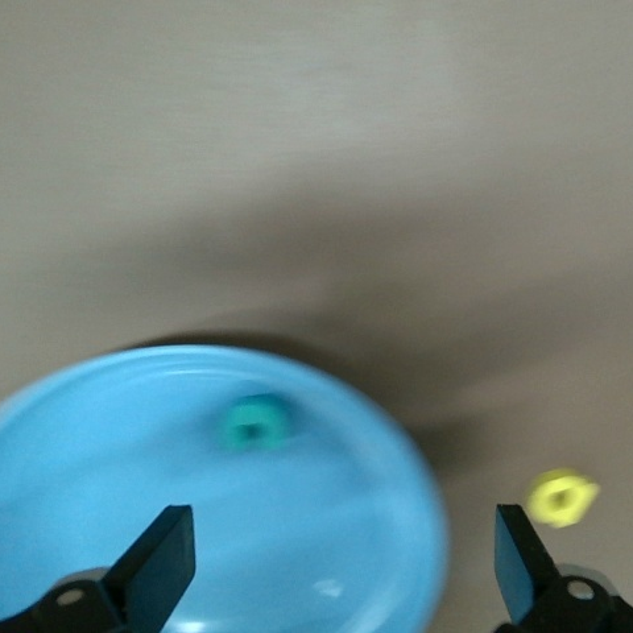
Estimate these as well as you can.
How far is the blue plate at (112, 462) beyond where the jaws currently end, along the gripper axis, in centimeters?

Roughly 4.5 centimeters

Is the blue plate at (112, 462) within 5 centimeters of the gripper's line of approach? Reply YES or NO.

NO

